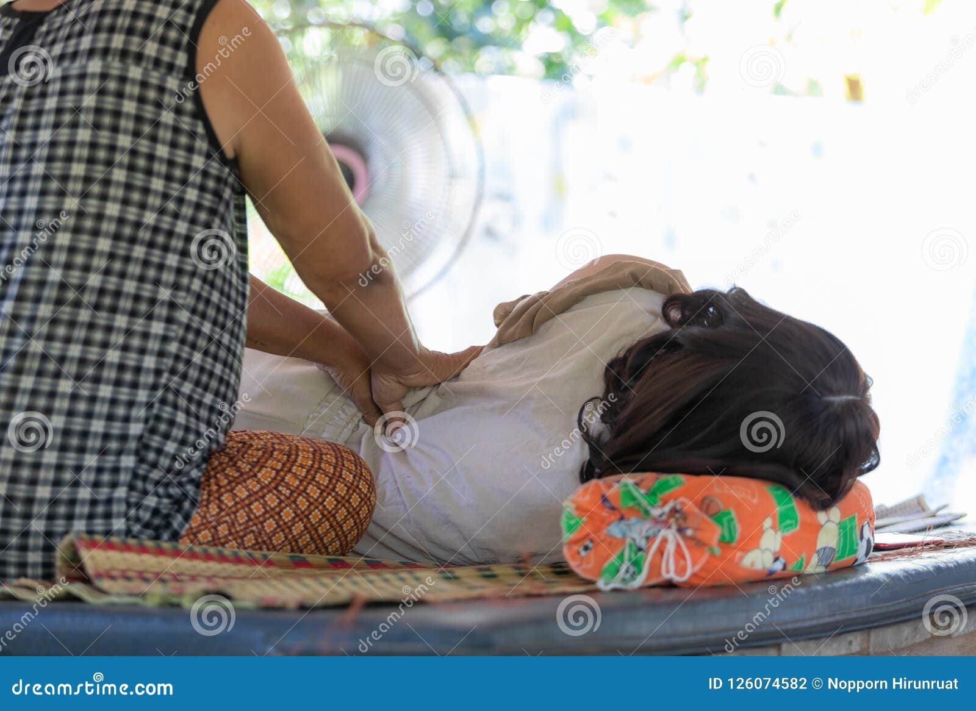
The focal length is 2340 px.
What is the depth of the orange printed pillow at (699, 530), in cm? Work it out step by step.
Endpoints: (562, 530), (874, 530)
True span: about 32.7 cm
Span in pixels = 874 - 562 = 312 px
Depth = focal length * true span / span in pixels = 2340 * 32.7 / 312 = 245.2 cm
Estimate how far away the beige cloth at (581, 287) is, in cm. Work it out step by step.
Endpoints: (487, 345), (690, 286)
True span: about 25.8 cm
Span in pixels = sqrt((690 - 487)^2 + (345 - 286)^2) = 211 px
Depth = focal length * true span / span in pixels = 2340 * 25.8 / 211 = 286.1 cm
